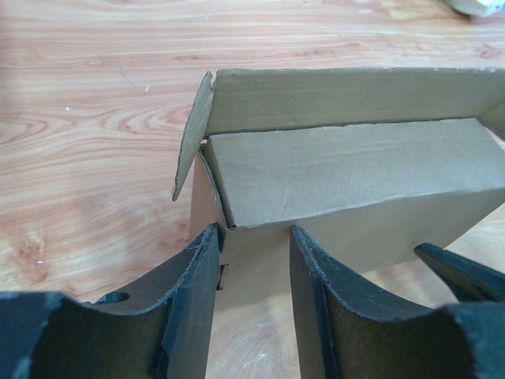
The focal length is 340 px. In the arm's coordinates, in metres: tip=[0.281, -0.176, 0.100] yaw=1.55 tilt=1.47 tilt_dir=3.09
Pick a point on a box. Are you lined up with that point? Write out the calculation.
Box: at (352, 153)
Going straight down, the gripper lands at: (253, 232)
Error right in the image ≈ 0.044 m
Error up in the image ≈ 0.041 m
Image right, in the arm's axes = (cos(yaw), sin(yaw)) = (cos(1.55), sin(1.55)) = (0.021, 1.000)
Image up, in the arm's axes = (-sin(yaw), cos(yaw)) = (-1.000, 0.021)
Move = error right · image right + error up · image up = 0.044 · (0.021, 1.000) + 0.041 · (-1.000, 0.021) = (-0.040, 0.045) m
New position = tip + move = (0.281, -0.176) + (-0.040, 0.045) = (0.241, -0.131) m
Distance to move = √((-0.040)² + 0.045²) = 0.060 m
Lined up (within 0.02 m)? 0.060 ≥ 0.02, so no
